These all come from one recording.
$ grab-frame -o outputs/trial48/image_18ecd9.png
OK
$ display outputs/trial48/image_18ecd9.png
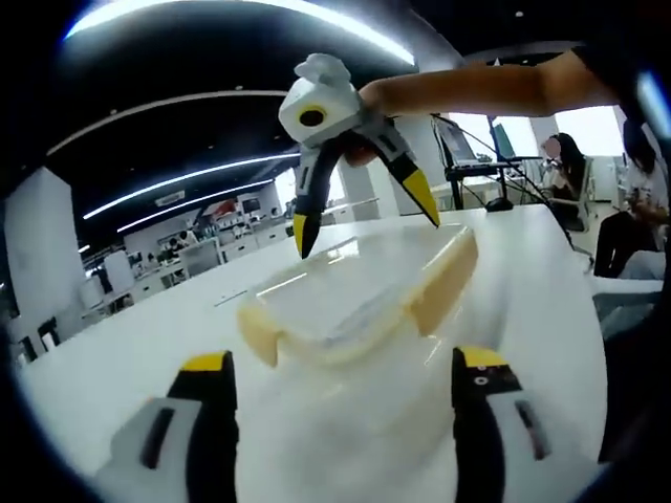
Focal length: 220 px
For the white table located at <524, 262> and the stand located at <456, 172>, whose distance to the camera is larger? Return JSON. {"estimate": "stand"}
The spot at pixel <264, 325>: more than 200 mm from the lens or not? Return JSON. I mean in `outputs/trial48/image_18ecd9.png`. {"estimate": false}
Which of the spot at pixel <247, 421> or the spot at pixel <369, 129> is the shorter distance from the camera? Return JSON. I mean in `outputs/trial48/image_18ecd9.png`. {"estimate": "spot at pixel <247, 421>"}
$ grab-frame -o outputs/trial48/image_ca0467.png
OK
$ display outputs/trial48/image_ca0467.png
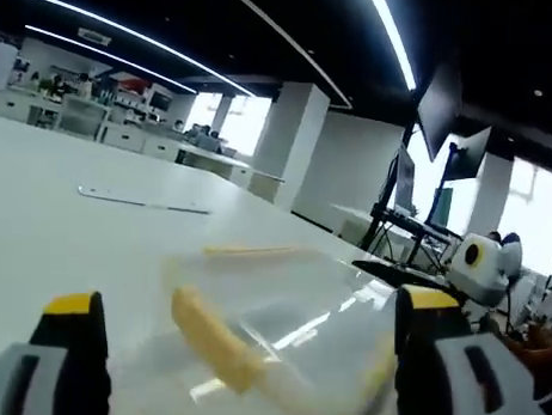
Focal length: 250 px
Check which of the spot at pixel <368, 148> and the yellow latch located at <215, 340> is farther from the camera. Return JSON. {"estimate": "spot at pixel <368, 148>"}
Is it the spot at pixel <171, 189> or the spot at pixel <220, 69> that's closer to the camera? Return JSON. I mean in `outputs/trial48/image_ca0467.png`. {"estimate": "spot at pixel <171, 189>"}
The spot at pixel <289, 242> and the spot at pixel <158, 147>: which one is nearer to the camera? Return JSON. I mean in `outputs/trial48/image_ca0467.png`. {"estimate": "spot at pixel <289, 242>"}
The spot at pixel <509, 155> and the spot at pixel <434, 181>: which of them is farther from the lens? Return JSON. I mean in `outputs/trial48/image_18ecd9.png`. {"estimate": "spot at pixel <434, 181>"}
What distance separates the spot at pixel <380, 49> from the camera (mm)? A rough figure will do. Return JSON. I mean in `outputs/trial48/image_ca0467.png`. {"estimate_mm": 2579}
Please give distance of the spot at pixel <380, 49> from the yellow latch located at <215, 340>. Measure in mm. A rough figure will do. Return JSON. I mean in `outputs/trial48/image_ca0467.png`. {"estimate_mm": 3498}
